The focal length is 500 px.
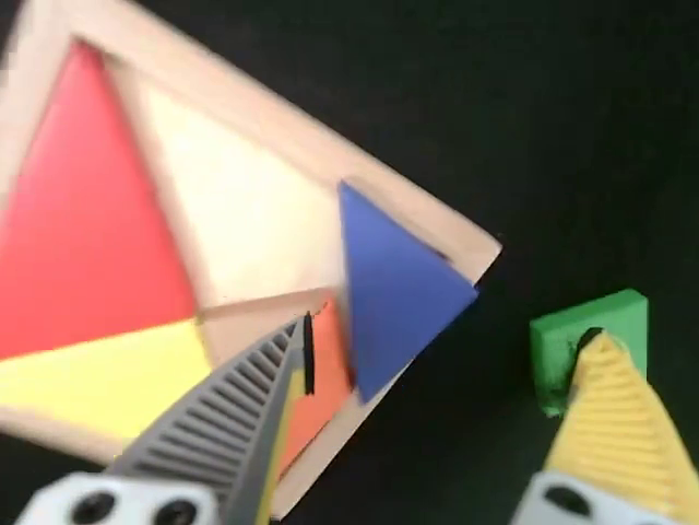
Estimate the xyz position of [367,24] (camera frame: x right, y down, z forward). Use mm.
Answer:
(7, -55, 118)

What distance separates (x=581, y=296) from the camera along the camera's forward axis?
0.519 feet

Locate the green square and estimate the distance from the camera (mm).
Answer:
(613, 317), 153 mm

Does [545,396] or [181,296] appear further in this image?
[545,396]

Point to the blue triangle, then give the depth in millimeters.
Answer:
[393, 284], 133 millimeters

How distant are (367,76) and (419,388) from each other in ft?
0.326

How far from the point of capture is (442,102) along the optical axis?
0.128 meters

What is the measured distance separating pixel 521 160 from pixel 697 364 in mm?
108

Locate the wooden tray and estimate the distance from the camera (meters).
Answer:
[438, 214], 0.134 meters

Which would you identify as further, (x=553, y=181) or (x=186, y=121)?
(x=553, y=181)

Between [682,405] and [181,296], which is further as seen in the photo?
[682,405]

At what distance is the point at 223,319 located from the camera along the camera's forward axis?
14.0 centimetres

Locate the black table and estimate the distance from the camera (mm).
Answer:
(569, 108), 134 mm

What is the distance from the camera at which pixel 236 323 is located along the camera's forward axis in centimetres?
14.1

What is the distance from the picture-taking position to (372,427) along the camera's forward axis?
16.9cm

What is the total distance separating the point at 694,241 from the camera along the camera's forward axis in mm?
156

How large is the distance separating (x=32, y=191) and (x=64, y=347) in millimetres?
44

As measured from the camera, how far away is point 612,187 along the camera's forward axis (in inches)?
5.69

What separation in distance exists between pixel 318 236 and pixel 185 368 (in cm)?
5.4

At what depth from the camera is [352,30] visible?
0.389 feet

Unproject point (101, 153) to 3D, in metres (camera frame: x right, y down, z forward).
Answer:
(-0.055, -0.024, 0.116)
